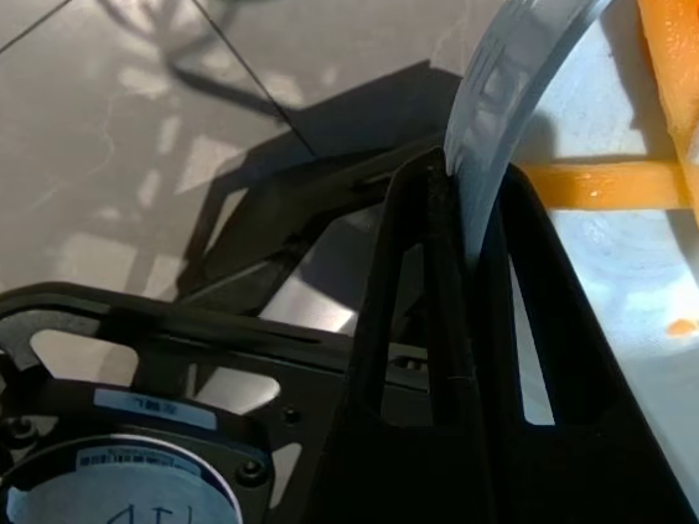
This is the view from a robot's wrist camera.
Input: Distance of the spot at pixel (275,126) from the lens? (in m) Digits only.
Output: 0.766
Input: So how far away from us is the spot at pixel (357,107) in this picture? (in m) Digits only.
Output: 0.768
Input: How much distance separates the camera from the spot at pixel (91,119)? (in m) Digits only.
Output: 0.737
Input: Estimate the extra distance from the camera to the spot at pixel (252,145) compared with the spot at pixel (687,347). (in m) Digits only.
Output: 0.612
